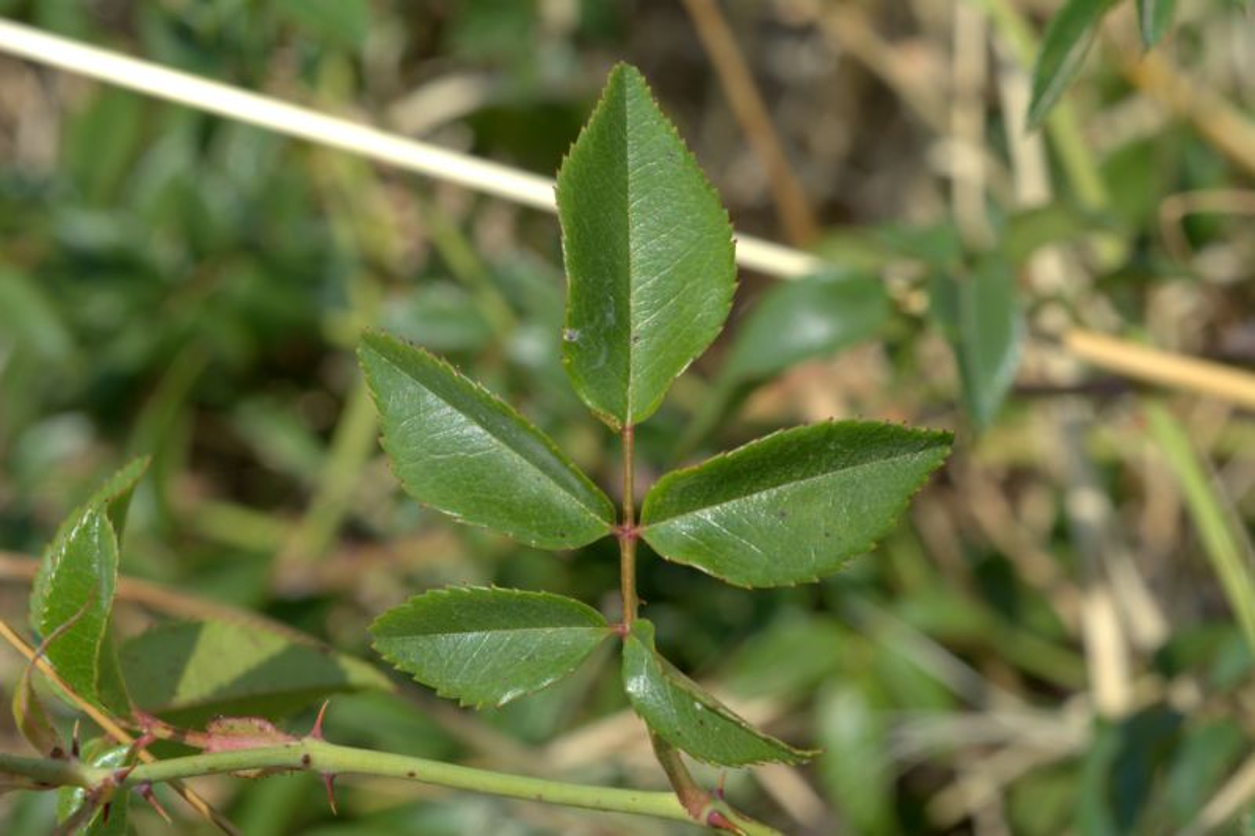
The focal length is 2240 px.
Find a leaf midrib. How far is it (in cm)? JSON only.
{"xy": [628, 251], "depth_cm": 17.8}
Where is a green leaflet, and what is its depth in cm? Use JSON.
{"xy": [639, 256], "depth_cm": 17.7}
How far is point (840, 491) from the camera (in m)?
0.17
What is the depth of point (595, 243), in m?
0.18
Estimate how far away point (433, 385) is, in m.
0.17
